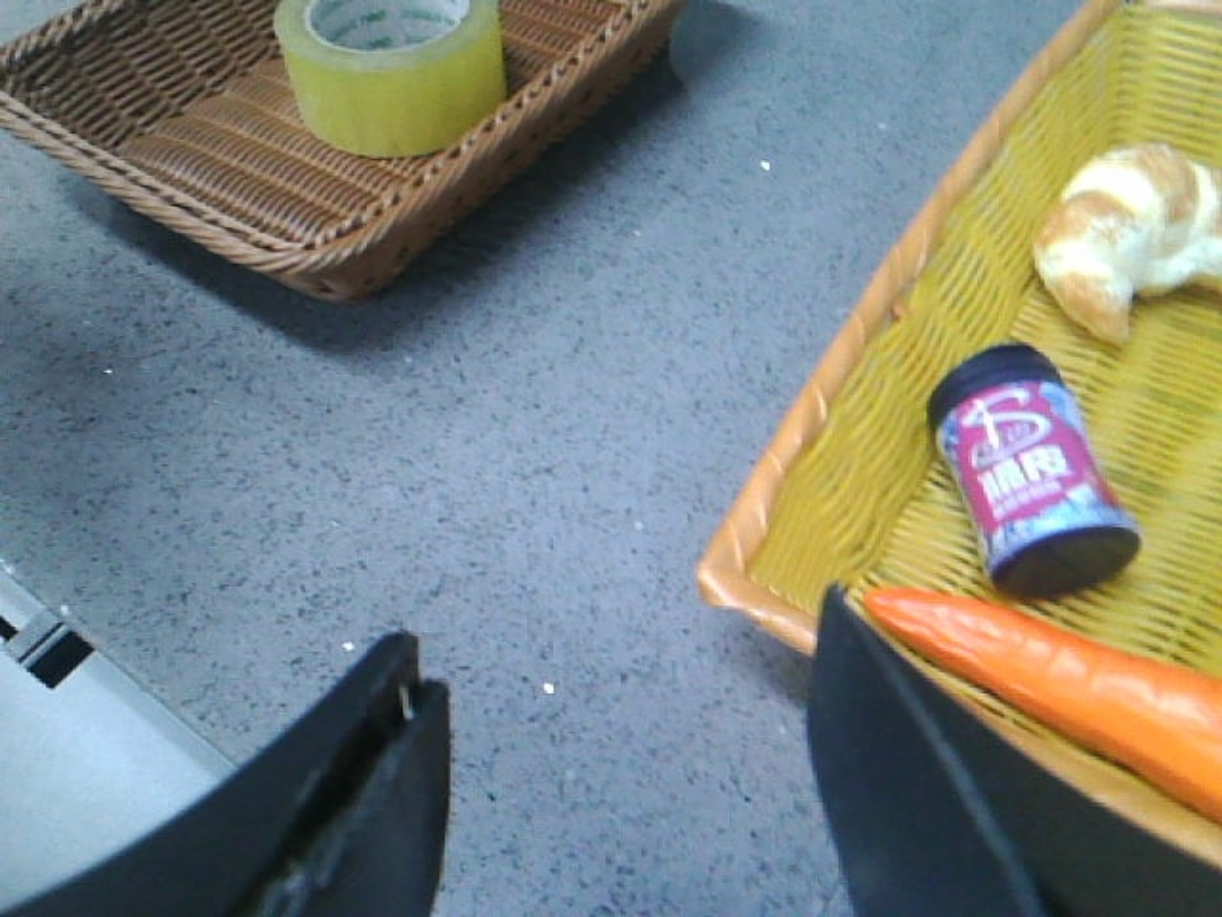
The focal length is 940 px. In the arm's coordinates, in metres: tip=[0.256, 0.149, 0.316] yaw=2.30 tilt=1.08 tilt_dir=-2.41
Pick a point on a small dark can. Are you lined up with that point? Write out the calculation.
Small dark can: pixel (1054, 530)
Spot straight below the gripper: below the image
Offset right in the image ≈ 0.133 m
Offset up in the image ≈ 0.117 m
Image right, in the arm's axes = (cos(yaw), sin(yaw)) = (cos(2.30), sin(2.30)) = (-0.666, 0.746)
Image up, in the arm's axes = (-sin(yaw), cos(yaw)) = (-0.746, -0.666)
Move = offset right · image right + offset up · image up = 0.133 · (-0.666, 0.746) + 0.117 · (-0.746, -0.666) = (-0.176, 0.021) m
Goal = tip + move = (0.256, 0.149) + (-0.176, 0.021) = (0.080, 0.170) m
Distance to move = √((-0.176)² + 0.021²) = 0.177 m
Lined up (within 0.02 m)? 0.177 ≥ 0.02, so no
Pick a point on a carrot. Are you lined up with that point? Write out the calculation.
Carrot: pixel (1142, 711)
Spot straight below the gripper: below the image
Offset right in the image ≈ 0.146 m
Offset up in the image ≈ 0.066 m
Image right, in the arm's axes = (cos(yaw), sin(yaw)) = (cos(2.30), sin(2.30)) = (-0.666, 0.746)
Image up, in the arm's axes = (-sin(yaw), cos(yaw)) = (-0.746, -0.666)
Move = offset right · image right + offset up · image up = 0.146 · (-0.666, 0.746) + 0.066 · (-0.746, -0.666) = (-0.146, 0.065) m
Goal = tip + move = (0.256, 0.149) + (-0.146, 0.065) = (0.110, 0.214) m
Distance to move = √((-0.146)² + 0.065²) = 0.160 m
Lined up (within 0.02 m)? 0.160 ≥ 0.02, so no
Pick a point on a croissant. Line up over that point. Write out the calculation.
Croissant: pixel (1131, 230)
Spot straight below the gripper: below the image
Offset right in the image ≈ 0.205 m
Offset up in the image ≈ 0.258 m
Image right, in the arm's axes = (cos(yaw), sin(yaw)) = (cos(2.30), sin(2.30)) = (-0.666, 0.746)
Image up, in the arm's axes = (-sin(yaw), cos(yaw)) = (-0.746, -0.666)
Move = offset right · image right + offset up · image up = 0.205 · (-0.666, 0.746) + 0.258 · (-0.746, -0.666) = (-0.329, -0.019) m
Goal = tip + move = (0.256, 0.149) + (-0.329, -0.019) = (-0.073, 0.130) m
Distance to move = √((-0.329)² + (-0.019)²) = 0.330 m
Already lined up (within 0.02 m)? 0.330 ≥ 0.02, so no
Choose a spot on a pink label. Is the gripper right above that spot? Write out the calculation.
Pink label: pixel (1024, 459)
Spot straight below the gripper: below the image
Offset right in the image ≈ 0.131 m
Offset up in the image ≈ 0.145 m
Image right, in the arm's axes = (cos(yaw), sin(yaw)) = (cos(2.30), sin(2.30)) = (-0.666, 0.746)
Image up, in the arm's axes = (-sin(yaw), cos(yaw)) = (-0.746, -0.666)
Move = offset right · image right + offset up · image up = 0.131 · (-0.666, 0.746) + 0.145 · (-0.746, -0.666) = (-0.195, 0.001) m
Goal = tip + move = (0.256, 0.149) + (-0.195, 0.001) = (0.061, 0.150) m
Distance to move = √((-0.195)² + 0.001²) = 0.195 m
Lined up (within 0.02 m)? 0.195 ≥ 0.02, so no
